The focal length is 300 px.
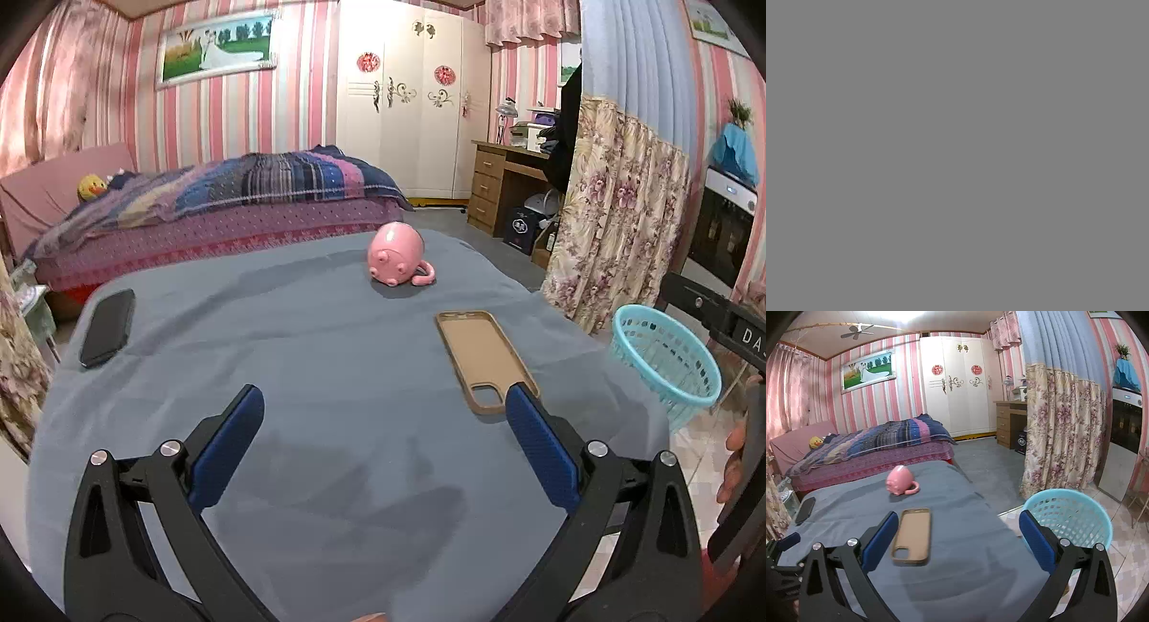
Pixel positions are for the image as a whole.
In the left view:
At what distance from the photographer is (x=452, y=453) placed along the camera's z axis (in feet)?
0.68

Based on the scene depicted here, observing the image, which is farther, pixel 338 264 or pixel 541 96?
pixel 541 96

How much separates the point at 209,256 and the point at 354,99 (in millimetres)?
1922

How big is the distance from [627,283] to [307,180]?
1512 millimetres

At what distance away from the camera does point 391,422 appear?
0.23 metres

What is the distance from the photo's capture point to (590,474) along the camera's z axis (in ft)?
0.18

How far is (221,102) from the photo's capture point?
2.14 m

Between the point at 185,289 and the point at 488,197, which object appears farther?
the point at 488,197

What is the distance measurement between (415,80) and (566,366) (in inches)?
111.38

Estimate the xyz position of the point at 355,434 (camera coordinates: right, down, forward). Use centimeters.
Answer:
(-2.1, 10.4, 22.0)

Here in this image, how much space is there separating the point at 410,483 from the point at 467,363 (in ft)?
0.47

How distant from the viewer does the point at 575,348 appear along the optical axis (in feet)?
1.02

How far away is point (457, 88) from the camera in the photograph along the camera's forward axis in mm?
2268

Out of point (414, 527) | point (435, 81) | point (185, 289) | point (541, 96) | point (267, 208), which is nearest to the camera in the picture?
point (414, 527)

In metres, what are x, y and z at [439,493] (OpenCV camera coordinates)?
(0.041, 0.136, 0.177)

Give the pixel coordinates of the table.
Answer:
(335, 373)

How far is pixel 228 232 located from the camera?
1.11 meters

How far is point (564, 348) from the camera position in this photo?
312mm
